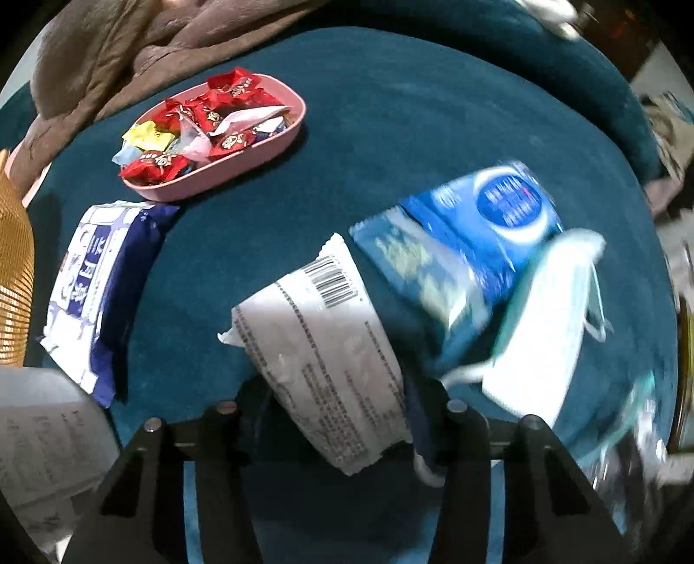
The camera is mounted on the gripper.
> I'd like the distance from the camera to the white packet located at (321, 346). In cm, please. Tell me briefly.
Around 10.1 cm.
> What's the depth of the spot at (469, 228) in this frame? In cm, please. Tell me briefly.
It's about 12.6 cm away.
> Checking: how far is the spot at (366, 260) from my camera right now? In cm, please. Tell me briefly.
Somewhere near 14.0 cm.
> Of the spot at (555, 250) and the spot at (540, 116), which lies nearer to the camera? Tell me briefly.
The closer one is the spot at (555, 250).
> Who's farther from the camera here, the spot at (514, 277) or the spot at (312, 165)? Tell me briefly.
The spot at (312, 165) is further.
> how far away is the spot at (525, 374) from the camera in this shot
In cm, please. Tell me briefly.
Depth: 10.4 cm.
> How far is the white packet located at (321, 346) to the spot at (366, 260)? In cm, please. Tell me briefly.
They're about 5.7 cm apart.
